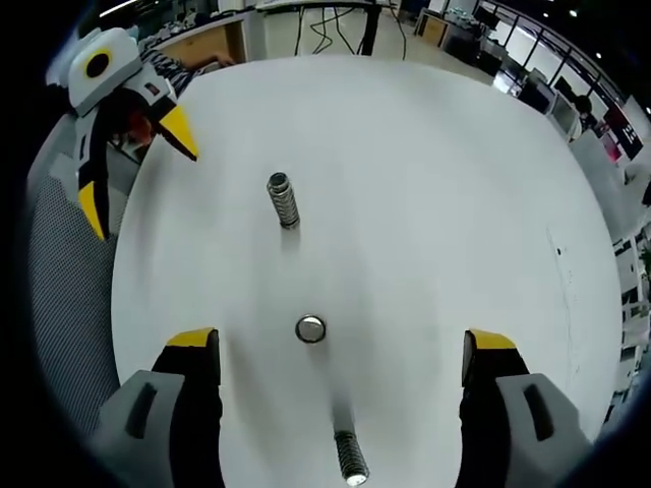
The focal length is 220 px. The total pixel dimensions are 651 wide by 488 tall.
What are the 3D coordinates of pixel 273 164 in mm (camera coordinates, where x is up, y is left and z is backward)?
(78, 61, -201)

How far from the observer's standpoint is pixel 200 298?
5.83 inches

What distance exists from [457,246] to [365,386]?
146 millimetres

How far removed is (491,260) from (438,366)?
117 mm

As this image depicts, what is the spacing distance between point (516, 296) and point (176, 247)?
34.3 cm

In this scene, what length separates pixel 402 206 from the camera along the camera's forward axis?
19.1 centimetres

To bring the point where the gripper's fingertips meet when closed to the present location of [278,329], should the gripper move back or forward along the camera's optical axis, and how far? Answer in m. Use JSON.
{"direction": "forward", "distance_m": 0.020}

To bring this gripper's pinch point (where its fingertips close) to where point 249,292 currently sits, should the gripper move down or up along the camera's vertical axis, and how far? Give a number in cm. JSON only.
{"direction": "up", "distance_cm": 2.3}

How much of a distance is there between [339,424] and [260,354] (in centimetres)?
8.1

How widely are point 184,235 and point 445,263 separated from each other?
9.39 inches

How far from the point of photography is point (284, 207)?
149 mm

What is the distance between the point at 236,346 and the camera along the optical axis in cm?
13.7

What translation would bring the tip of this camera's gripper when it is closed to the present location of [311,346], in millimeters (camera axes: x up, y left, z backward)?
(-14, 20, -17)

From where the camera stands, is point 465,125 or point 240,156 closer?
point 240,156

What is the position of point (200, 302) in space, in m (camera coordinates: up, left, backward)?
(-0.050, 0.108, -0.147)

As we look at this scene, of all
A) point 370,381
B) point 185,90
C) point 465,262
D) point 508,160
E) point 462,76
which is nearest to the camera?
point 370,381

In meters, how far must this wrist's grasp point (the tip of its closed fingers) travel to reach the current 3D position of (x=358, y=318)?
0.03

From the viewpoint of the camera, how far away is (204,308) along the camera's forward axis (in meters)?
0.14

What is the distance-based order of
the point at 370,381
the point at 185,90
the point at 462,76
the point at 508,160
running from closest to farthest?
1. the point at 370,381
2. the point at 508,160
3. the point at 185,90
4. the point at 462,76

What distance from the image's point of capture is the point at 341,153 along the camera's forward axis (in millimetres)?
212

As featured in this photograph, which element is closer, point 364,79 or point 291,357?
point 291,357

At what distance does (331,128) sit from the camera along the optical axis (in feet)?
0.74

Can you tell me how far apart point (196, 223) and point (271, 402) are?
166mm

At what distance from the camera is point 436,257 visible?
0.571 feet

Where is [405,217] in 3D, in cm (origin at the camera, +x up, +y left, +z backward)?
(2.2, -6.4, -18.7)

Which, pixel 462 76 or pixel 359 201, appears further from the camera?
pixel 462 76

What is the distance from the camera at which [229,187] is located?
0.19 m
